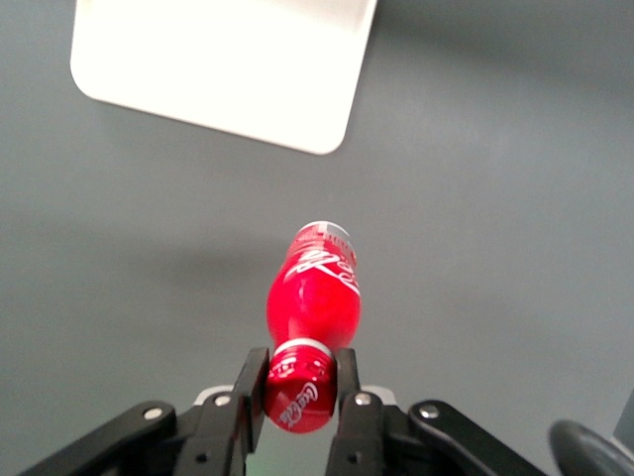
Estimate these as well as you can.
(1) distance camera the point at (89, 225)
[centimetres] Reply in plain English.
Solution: Maybe 54.9cm.
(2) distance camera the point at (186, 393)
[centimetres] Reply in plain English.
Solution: Maybe 60.6cm.
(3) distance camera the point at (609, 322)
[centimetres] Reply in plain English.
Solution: Maybe 60.0cm.
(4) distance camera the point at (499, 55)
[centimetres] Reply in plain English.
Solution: Maybe 51.7cm.
